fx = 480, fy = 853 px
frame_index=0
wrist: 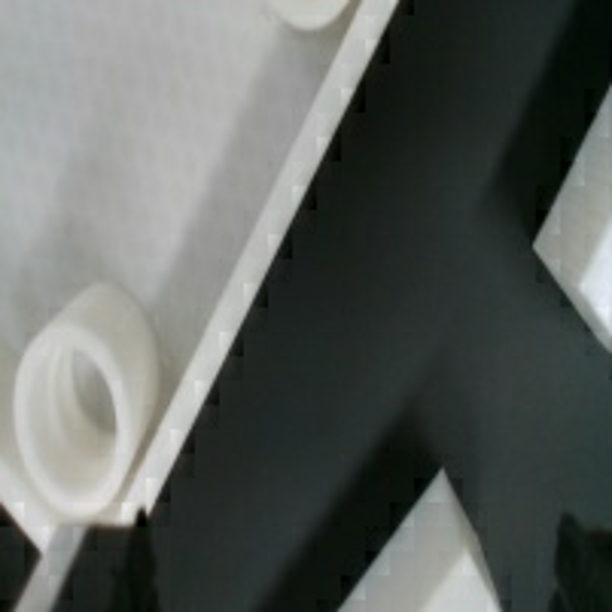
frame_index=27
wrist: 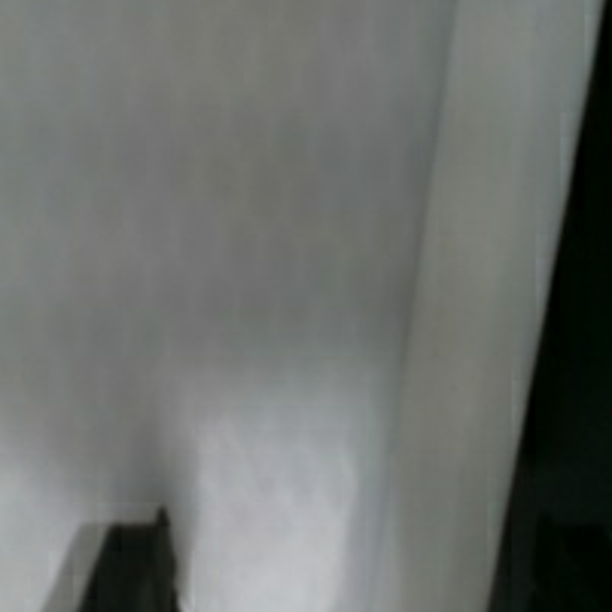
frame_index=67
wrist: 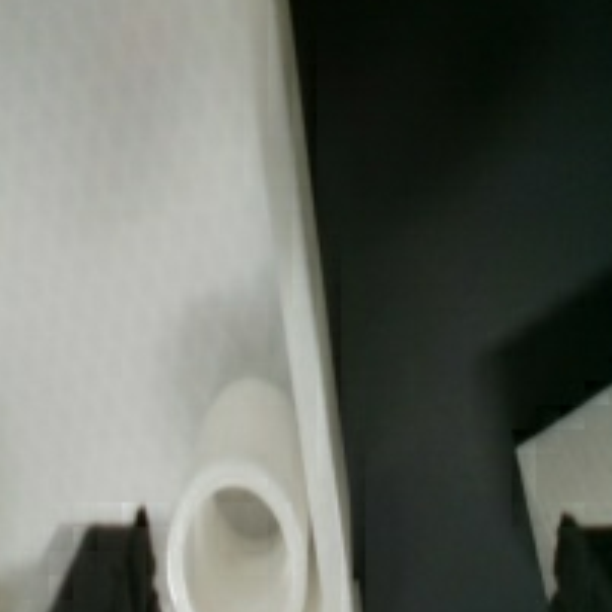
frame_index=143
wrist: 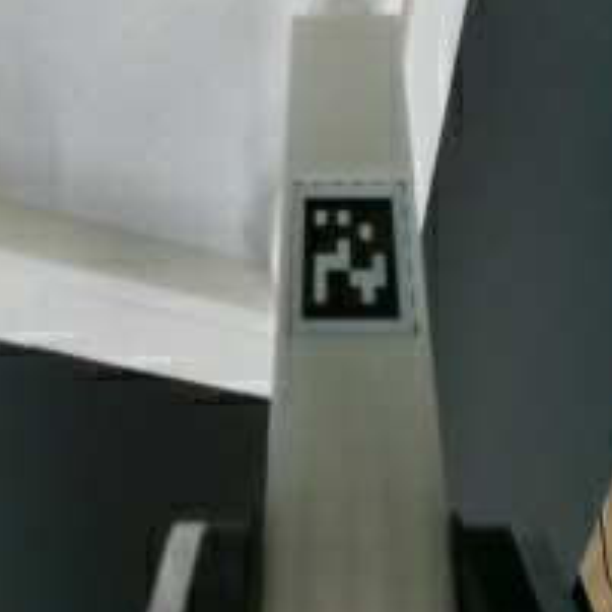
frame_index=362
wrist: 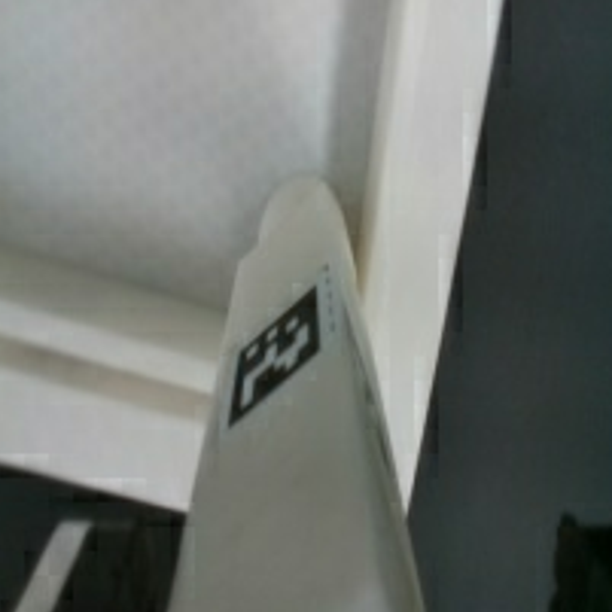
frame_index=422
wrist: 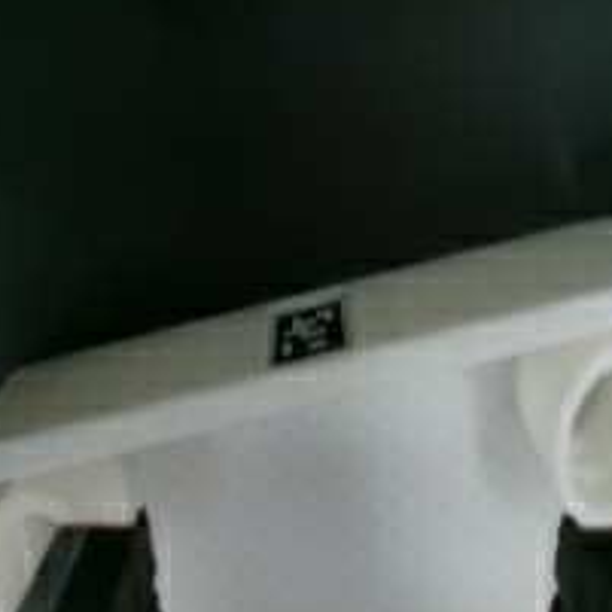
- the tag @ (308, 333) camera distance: 0.137m
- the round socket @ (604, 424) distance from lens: 0.149m
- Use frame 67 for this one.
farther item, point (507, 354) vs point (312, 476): Point (507, 354)
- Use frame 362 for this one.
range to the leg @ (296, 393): 0.086m
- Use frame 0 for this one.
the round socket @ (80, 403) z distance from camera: 0.167m
